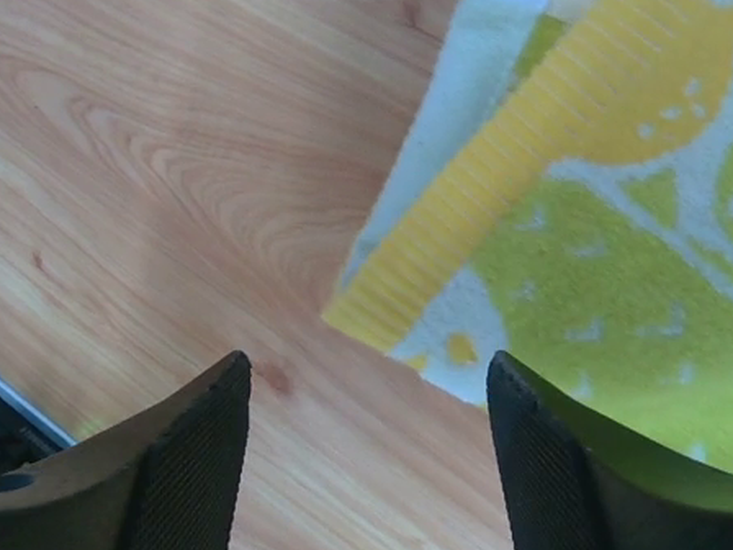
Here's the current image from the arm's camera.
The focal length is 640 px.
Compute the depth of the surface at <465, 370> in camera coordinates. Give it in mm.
162 millimeters
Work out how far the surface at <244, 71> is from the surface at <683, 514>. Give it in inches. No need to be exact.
7 inches
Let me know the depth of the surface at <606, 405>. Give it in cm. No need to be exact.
16 centimeters
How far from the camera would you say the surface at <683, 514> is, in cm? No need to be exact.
6 centimeters
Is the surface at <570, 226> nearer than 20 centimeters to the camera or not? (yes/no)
yes
